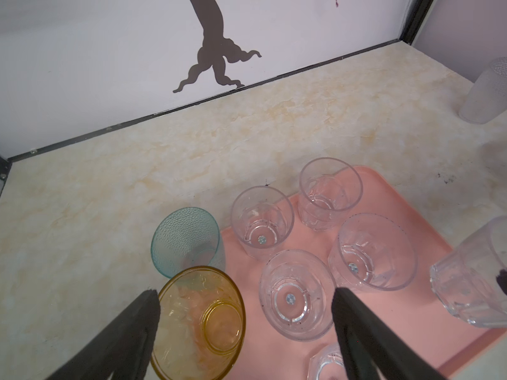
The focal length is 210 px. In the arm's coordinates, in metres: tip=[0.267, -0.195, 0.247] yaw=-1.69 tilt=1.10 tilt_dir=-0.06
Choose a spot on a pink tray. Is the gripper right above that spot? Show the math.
Pink tray: pixel (443, 339)
Where the gripper would land: (259, 332)
Gap right in the picture ≈ 0.228 m
Gap up in the picture ≈ -0.010 m
Picture right, in the arm's axes = (cos(yaw), sin(yaw)) = (cos(-1.69), sin(-1.69)) = (-0.119, -0.993)
Picture up, in the arm's axes = (-sin(yaw), cos(yaw)) = (0.993, -0.119)
Move = gap right × picture right + gap up × picture up = 0.228 × (-0.119, -0.993) + (-0.010) × (0.993, -0.119) = (-0.037, -0.225) m
Target = tip + move = (0.267, -0.195) + (-0.037, -0.225) = (0.230, -0.420) m
Length of the move = √((-0.037)² + (-0.225)²) = 0.228 m
Lined up (within 0.02 m)? 0.228 ≥ 0.02, so no
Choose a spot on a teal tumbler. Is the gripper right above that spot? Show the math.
Teal tumbler: pixel (177, 231)
Where the gripper would land: (259, 332)
Gap right in the picture ≈ -0.095 m
Gap up in the picture ≈ 0.096 m
Picture right, in the arm's axes = (cos(yaw), sin(yaw)) = (cos(-1.69), sin(-1.69)) = (-0.119, -0.993)
Picture up, in the arm's axes = (-sin(yaw), cos(yaw)) = (0.993, -0.119)
Move = gap right × picture right + gap up × picture up = -0.095 × (-0.119, -0.993) + 0.096 × (0.993, -0.119) = (0.107, 0.083) m
Target = tip + move = (0.267, -0.195) + (0.107, 0.083) = (0.374, -0.112) m
Length of the move = √(0.107² + 0.083²) = 0.135 m
Lined up (within 0.02 m)? 0.135 ≥ 0.02, so no
